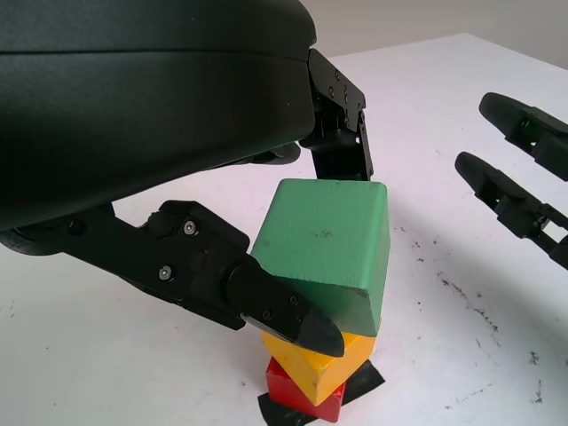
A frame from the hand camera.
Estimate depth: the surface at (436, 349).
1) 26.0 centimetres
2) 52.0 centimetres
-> 1
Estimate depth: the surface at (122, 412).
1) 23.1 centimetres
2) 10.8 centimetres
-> 1
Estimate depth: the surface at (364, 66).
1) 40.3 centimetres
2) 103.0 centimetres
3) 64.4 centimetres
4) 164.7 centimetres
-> 3
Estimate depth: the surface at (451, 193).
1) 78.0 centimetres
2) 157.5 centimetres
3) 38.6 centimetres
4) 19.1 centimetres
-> 3
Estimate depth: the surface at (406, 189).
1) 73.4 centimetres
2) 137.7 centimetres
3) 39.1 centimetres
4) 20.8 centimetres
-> 3
